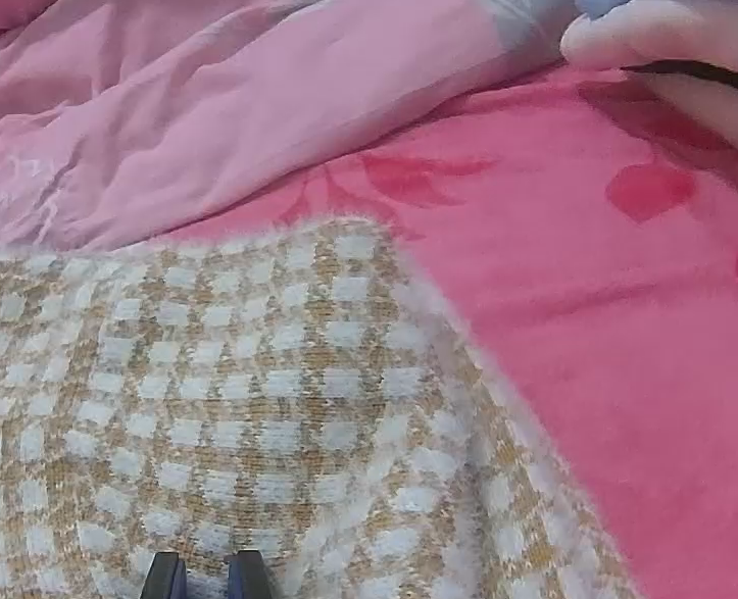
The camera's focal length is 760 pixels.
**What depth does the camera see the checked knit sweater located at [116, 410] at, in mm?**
153 mm

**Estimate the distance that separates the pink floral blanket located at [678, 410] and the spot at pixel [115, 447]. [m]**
0.157 m

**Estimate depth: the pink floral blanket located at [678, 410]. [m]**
0.212 m

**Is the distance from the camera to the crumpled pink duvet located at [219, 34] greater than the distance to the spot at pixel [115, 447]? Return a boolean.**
true

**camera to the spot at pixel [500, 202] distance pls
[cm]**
34.1 cm

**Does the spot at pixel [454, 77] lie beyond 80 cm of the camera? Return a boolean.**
false

